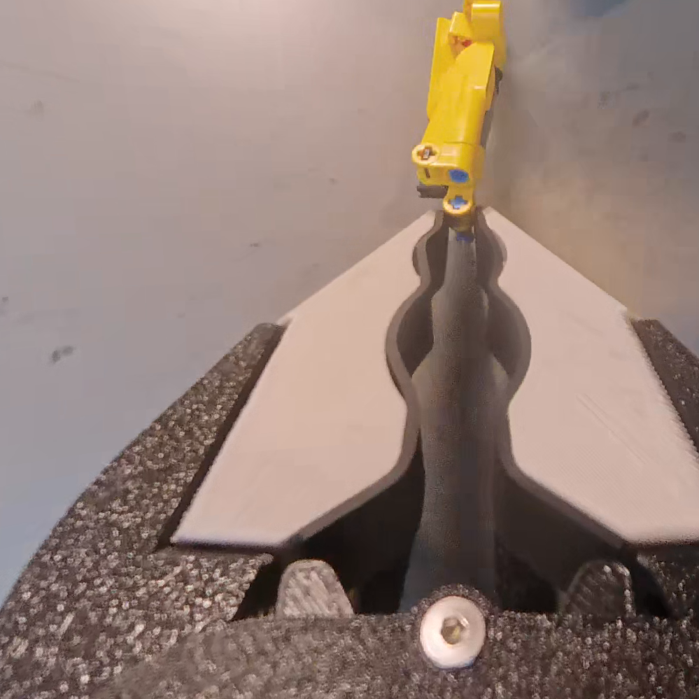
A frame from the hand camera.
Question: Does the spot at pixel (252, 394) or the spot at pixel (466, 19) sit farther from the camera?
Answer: spot at pixel (466, 19)

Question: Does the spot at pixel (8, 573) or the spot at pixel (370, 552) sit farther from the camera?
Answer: spot at pixel (8, 573)

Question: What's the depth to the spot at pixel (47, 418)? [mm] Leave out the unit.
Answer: 164

